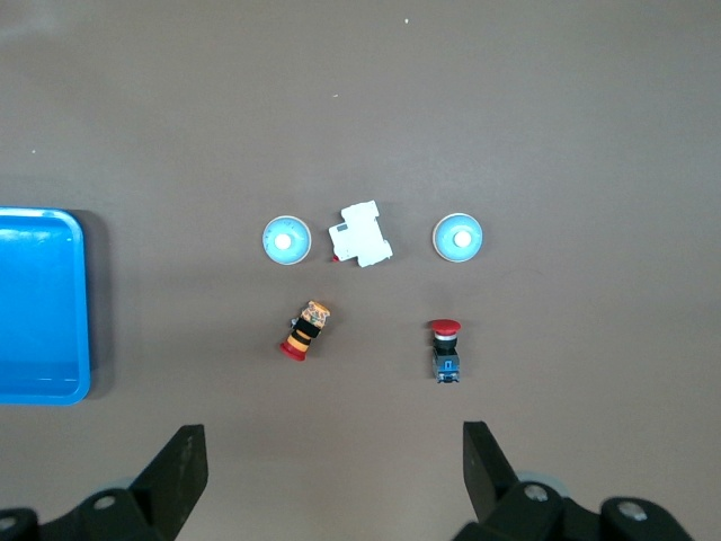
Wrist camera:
From this vantage point, how far off is pixel (596, 519)? Answer in a sentence. -> From the lens, pixel (596, 519) is about 101 millimeters away.
Along the viewing direction, how far away is pixel (690, 245)? Answer in a sentence. -> Along the camera's viewing axis, pixel (690, 245) is 578 millimeters out.
Depth estimate for pixel (217, 179), please. Answer in a sentence. -> Pixel (217, 179) appears at a camera distance of 575 millimeters.
Range to pixel (525, 81)? Answer in a sentence. -> From where the picture was taken, pixel (525, 81) is about 555 millimeters away.
is the camera less than 400 millimeters away from pixel (252, 232) -> no
Pixel (158, 133) is how far from the camera? Answer in a sentence. -> The depth of pixel (158, 133) is 569 millimeters.
Estimate depth: pixel (613, 253). Answer in a sentence. -> The camera sees pixel (613, 253) at a depth of 581 millimeters.
